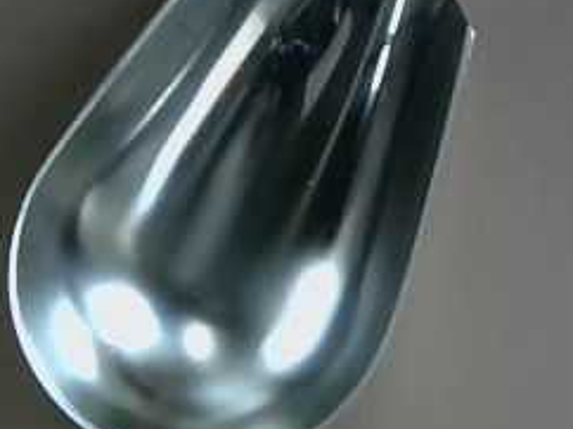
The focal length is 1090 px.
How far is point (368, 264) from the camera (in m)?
0.281
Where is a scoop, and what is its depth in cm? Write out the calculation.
Location: (219, 226)
Edges: (11, 262), (373, 365)
Span in the image = sqrt((373 - 11)^2 + (365 - 262)^2) = 376 px
True span: about 9.3 cm
Depth = focal length * true span / span in the image = 1090 * 9.3 / 376 = 27.0 cm
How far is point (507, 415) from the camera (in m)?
0.312
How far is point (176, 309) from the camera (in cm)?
28.2
